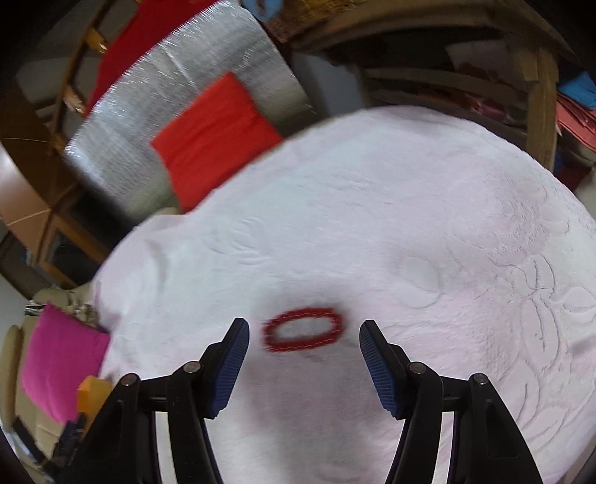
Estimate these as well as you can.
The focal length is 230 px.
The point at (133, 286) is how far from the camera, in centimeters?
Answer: 45.9cm.
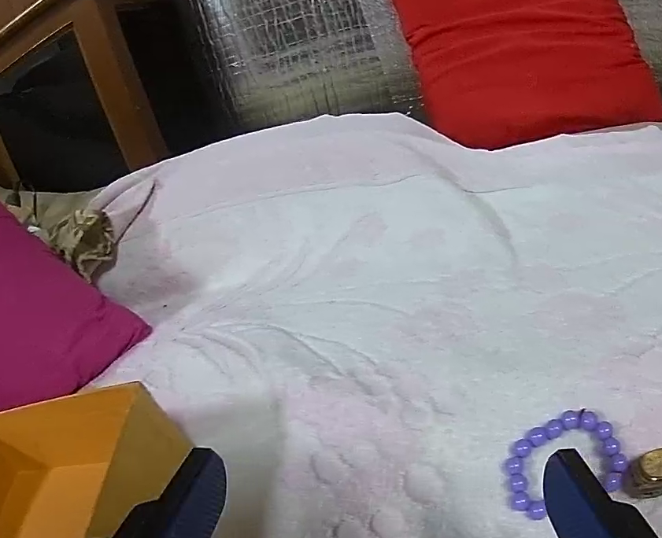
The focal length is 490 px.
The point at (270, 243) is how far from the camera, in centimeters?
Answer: 48.0cm.
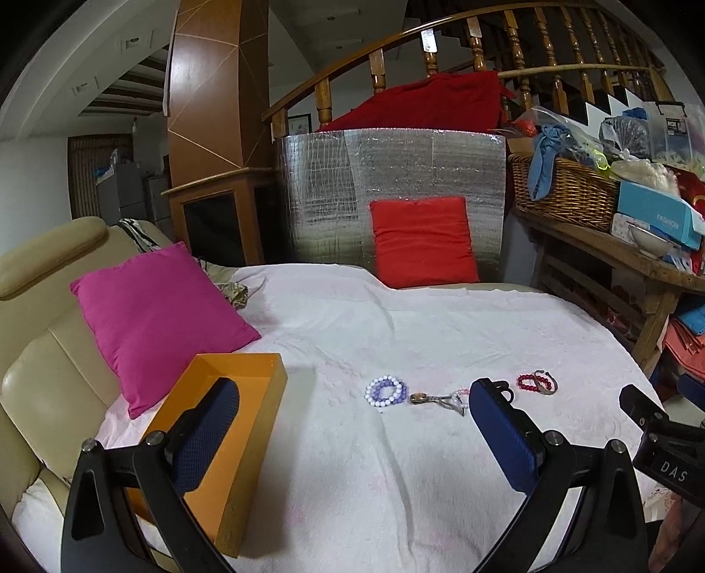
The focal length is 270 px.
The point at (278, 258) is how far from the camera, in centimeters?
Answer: 114.4cm.
